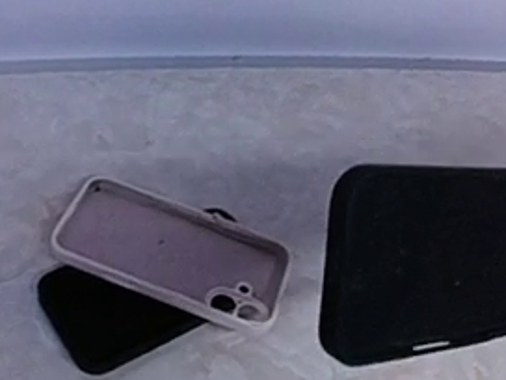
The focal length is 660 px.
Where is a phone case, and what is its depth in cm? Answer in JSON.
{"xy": [175, 254], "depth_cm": 42.4}
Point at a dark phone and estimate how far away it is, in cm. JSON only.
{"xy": [105, 323], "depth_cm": 38.3}
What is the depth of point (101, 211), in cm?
43.0
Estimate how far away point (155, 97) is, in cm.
55.6
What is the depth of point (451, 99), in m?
0.691
